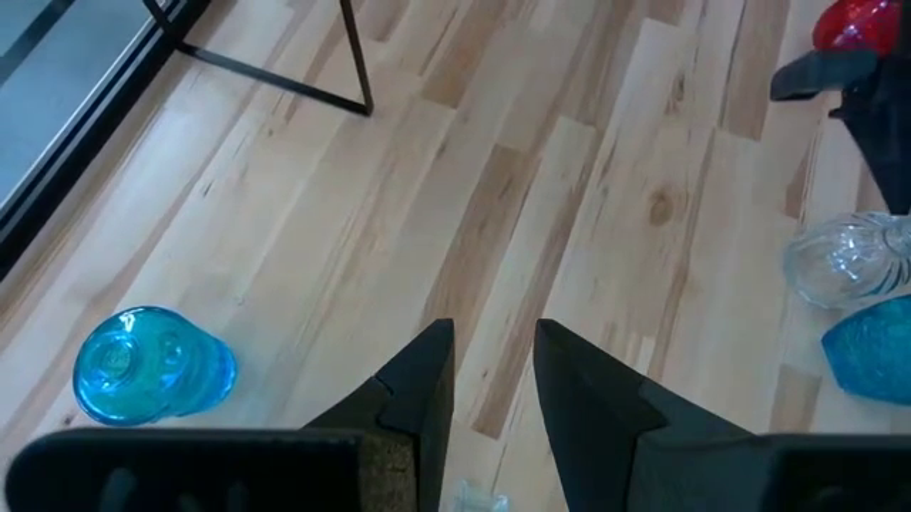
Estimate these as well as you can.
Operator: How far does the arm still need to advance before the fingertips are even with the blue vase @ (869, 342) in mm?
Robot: 169 mm.
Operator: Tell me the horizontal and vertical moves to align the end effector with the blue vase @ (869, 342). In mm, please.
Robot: Right by 260 mm and down by 98 mm.
